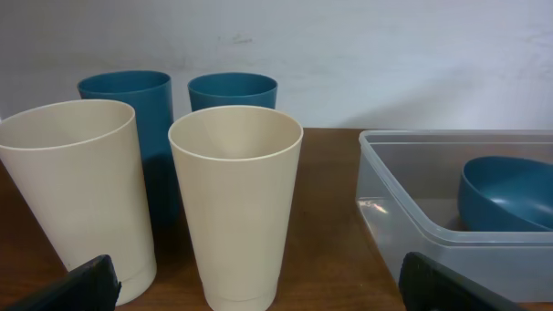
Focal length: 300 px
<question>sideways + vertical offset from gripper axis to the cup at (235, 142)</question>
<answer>Left: 22 millimeters, down: 22 millimeters</answer>
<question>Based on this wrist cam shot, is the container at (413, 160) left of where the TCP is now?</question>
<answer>No</answer>
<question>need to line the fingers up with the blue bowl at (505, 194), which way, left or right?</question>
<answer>Right</answer>
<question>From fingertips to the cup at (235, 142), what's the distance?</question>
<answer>167 millimeters</answer>
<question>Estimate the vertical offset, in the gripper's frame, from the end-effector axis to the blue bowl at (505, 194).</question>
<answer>Down: 133 millimeters</answer>
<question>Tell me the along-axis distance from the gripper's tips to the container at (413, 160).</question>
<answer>279 millimeters</answer>
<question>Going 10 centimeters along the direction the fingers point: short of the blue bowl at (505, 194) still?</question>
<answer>Yes</answer>
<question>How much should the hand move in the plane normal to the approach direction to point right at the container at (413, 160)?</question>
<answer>Right: 199 millimeters, down: 93 millimeters</answer>
